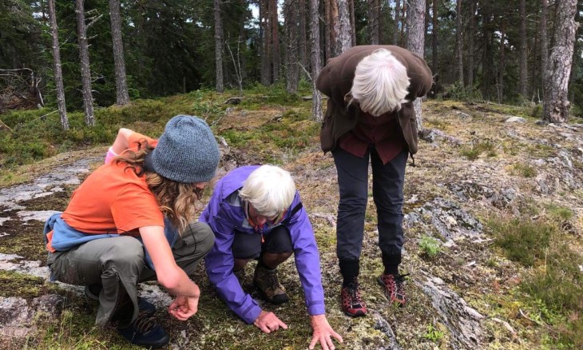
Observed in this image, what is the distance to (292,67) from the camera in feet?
55.3

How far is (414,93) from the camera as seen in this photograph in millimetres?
2352

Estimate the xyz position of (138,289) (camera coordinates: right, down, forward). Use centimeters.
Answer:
(-106, 79, 261)

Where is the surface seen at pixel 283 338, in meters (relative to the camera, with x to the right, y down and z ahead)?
(-0.05, 0.99, 2.29)

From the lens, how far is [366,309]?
8.37 ft

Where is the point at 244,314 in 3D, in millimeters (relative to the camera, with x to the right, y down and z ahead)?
(-291, 867, 2355)

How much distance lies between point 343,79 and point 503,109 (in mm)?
11278

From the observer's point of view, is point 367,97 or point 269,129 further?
point 269,129

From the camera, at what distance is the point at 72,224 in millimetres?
2035

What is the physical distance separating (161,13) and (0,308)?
22431 millimetres

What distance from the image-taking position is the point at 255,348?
2197 millimetres

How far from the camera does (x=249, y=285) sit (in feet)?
9.30

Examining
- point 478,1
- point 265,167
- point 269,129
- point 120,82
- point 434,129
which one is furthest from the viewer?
point 478,1

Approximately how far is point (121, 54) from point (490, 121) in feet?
42.9

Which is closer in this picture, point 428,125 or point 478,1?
point 428,125

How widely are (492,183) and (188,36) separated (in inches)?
913

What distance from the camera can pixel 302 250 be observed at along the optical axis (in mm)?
2352

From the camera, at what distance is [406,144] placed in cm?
252

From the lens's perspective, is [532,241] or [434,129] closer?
[532,241]

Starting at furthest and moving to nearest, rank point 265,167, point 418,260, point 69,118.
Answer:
1. point 69,118
2. point 418,260
3. point 265,167

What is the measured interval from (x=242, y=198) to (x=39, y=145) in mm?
9513

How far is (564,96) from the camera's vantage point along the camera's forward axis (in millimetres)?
8688

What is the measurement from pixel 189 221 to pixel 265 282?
2.73 feet
